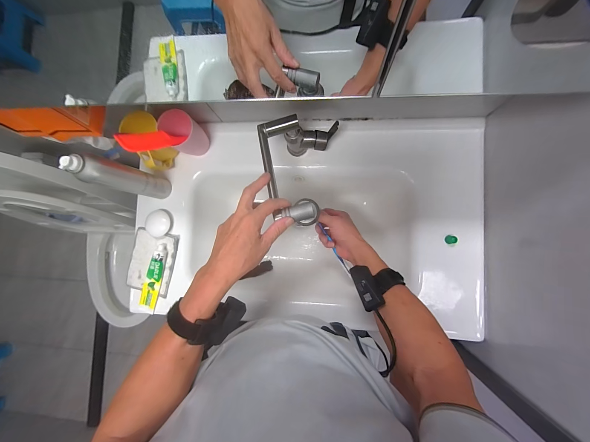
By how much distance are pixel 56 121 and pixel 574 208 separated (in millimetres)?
992

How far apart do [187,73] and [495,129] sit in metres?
0.695

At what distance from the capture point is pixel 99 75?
1344mm

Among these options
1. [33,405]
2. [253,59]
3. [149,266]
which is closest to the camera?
[253,59]

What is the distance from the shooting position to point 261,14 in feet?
1.202

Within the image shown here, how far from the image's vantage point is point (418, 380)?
1.055 ft

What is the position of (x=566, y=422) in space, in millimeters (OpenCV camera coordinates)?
(374, 278, 343)

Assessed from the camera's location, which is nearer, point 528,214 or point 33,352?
point 528,214

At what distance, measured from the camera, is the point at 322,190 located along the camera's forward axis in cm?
62.1

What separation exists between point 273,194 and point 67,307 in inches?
67.53

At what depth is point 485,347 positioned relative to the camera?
0.507 metres

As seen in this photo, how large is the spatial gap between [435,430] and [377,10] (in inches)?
22.71

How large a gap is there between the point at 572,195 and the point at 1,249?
6.855 feet

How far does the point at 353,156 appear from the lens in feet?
1.914

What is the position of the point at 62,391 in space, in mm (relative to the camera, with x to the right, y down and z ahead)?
(-1274, 933, 1365)

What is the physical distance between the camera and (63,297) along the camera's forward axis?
1.419 metres

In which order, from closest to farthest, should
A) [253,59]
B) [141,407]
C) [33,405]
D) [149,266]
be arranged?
[141,407] → [253,59] → [149,266] → [33,405]

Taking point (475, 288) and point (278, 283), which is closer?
point (475, 288)

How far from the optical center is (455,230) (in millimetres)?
521

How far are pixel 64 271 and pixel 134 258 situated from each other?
4.237 ft

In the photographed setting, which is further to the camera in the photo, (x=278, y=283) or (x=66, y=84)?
(x=66, y=84)

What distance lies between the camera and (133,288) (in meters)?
0.597

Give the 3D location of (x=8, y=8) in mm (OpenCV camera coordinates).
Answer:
(-1544, -1146, 1344)
